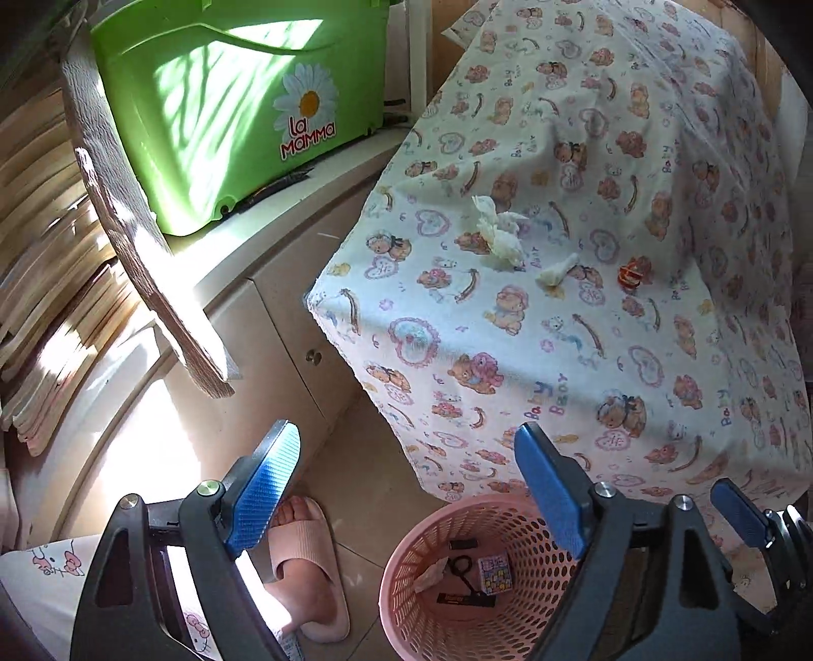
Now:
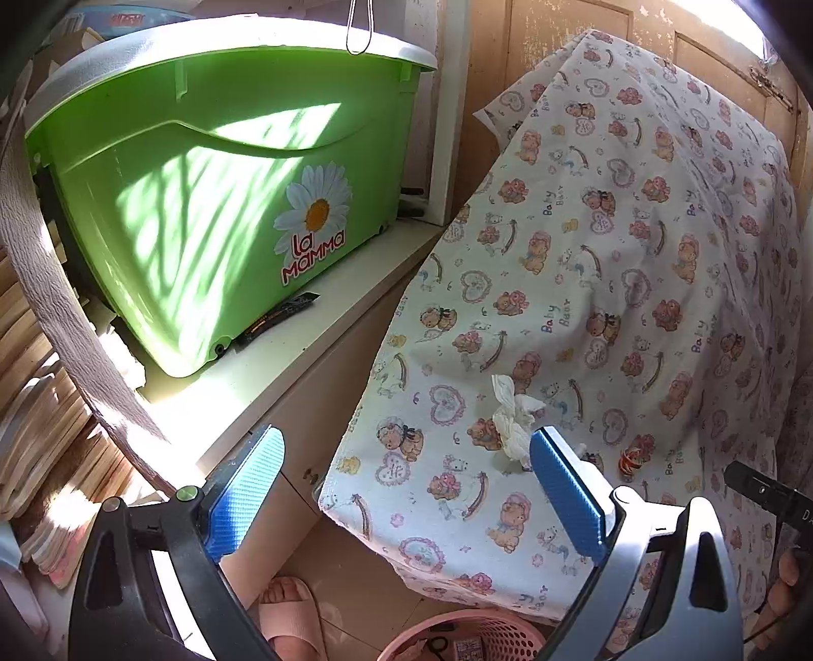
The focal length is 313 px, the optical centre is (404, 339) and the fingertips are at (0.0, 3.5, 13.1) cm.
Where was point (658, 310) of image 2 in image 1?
[620, 139]
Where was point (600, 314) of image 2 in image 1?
[565, 143]
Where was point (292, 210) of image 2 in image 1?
[288, 96]
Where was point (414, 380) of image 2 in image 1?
[400, 205]
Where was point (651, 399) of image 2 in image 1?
[635, 219]
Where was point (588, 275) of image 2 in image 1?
[547, 114]
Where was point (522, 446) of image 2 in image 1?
[509, 242]
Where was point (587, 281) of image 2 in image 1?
[546, 118]
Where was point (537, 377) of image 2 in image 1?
[517, 199]
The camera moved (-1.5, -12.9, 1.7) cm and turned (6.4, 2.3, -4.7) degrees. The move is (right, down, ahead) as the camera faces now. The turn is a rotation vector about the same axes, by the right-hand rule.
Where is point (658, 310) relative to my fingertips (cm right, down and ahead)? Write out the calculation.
In image 1: (620, 139)
Lens distortion: too large to triangulate
Depth by eye ≈ 21.7 cm
Right of the camera ≈ 23.5 cm
Down from the camera ≈ -2.6 cm
Offset = (right, down, depth) - fingertips = (23.5, -2.6, 21.7) - (0.0, 3.5, 13.1) = (23.5, -6.1, 8.6) cm
Between the fingers? no
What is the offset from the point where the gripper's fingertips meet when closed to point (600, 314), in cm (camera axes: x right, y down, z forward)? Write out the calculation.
In image 1: (565, 143)
Lens distortion: too large to triangulate
Depth by eye ≈ 24.2 cm
Right of the camera ≈ 17.8 cm
Down from the camera ≈ -2.3 cm
Offset = (right, down, depth) - fingertips = (17.8, -2.3, 24.2) - (0.0, 3.5, 13.1) = (17.8, -5.8, 11.1) cm
Between the fingers? no
